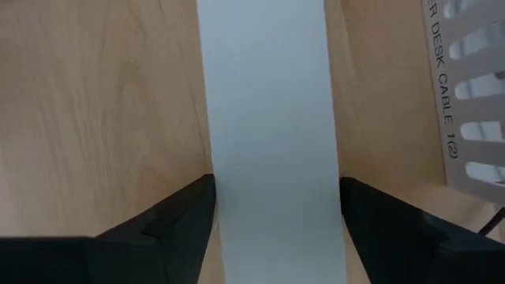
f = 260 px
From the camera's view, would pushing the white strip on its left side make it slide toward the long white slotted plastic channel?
Yes
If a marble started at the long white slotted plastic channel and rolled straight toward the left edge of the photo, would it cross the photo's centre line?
Yes
